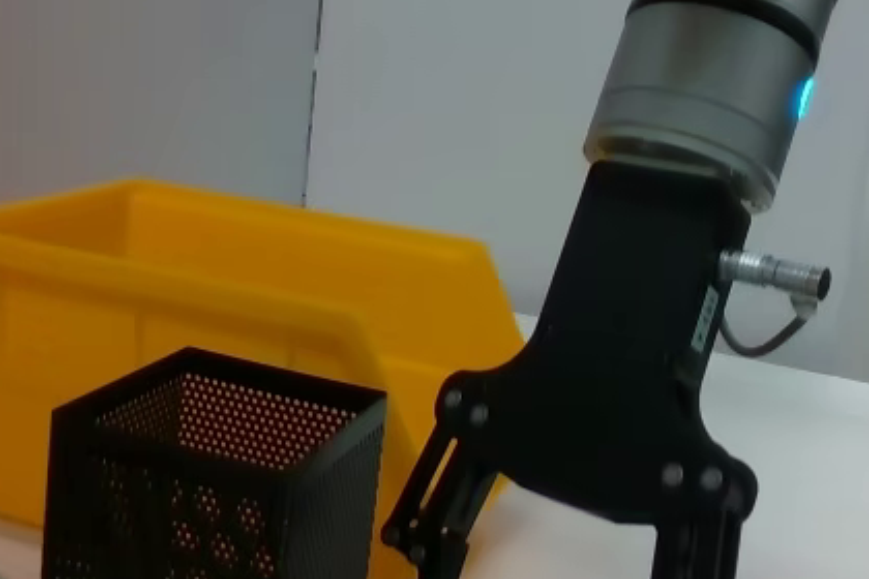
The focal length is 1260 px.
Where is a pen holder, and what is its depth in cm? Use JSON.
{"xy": [207, 546], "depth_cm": 32.9}
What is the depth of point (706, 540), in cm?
31.2
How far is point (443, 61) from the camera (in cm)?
90.8
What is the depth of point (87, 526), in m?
0.339
